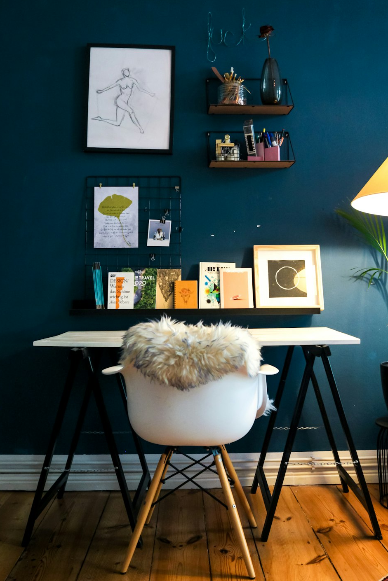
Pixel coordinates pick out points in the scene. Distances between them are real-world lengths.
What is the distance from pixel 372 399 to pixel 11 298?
187 centimetres

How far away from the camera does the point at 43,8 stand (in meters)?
2.27

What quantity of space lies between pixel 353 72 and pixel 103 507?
244 centimetres

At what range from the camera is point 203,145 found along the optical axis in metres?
2.30

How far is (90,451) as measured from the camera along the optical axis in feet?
7.42

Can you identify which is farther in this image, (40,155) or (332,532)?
(40,155)

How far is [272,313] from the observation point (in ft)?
7.15

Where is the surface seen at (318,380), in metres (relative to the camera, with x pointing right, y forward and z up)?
(0.62, 2.29, -0.45)

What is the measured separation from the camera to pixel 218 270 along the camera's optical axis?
224 centimetres

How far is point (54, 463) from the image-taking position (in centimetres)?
223

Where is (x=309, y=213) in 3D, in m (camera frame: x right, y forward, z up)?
(0.59, 2.31, 0.39)

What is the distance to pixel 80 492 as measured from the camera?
2225 mm

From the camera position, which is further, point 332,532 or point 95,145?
point 95,145

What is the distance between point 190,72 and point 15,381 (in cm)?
178

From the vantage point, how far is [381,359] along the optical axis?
2.30 metres

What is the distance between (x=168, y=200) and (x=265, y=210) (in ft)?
1.61

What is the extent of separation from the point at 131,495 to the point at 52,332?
867 millimetres

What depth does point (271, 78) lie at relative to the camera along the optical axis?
7.11 feet

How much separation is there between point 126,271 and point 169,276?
21cm

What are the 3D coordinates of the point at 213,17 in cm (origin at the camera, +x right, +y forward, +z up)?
(10, 229, 139)
